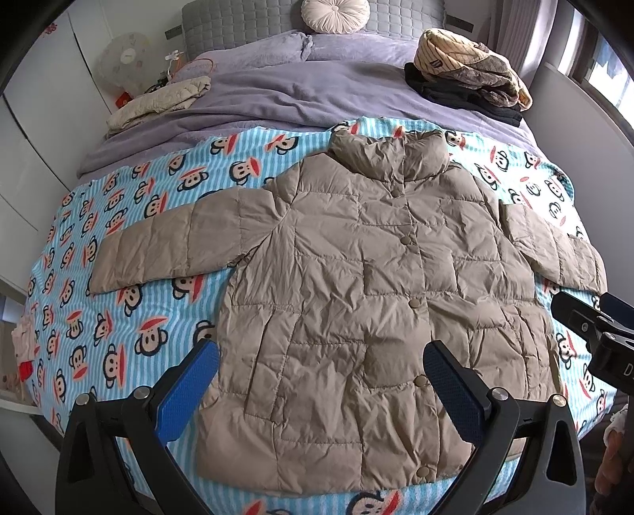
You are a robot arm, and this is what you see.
Estimate the camera's range to the blue striped monkey-print blanket seen at (131, 317). I need it in metres.
Answer: 0.350 m
Point (219, 411) — depth, in metres?
Answer: 0.259 m
Check if point (471, 403) is closer to camera than point (416, 437).
Answer: yes
